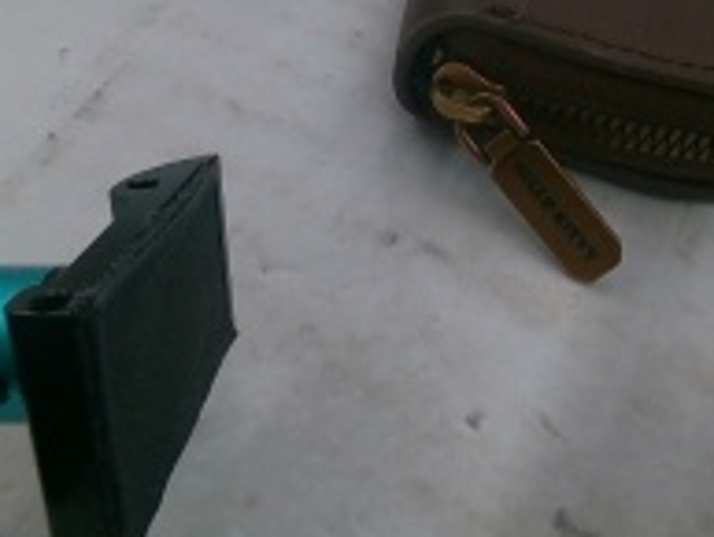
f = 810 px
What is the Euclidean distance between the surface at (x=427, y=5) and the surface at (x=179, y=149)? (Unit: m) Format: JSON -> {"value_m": 0.05}
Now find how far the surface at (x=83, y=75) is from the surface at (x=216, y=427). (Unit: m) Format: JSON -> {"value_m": 0.07}
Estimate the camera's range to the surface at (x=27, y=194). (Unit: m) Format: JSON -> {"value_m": 0.13}
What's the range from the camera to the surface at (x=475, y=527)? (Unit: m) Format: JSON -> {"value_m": 0.11}
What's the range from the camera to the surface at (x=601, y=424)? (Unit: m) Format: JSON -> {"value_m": 0.11}
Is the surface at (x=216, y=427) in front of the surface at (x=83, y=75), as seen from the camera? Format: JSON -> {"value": true}
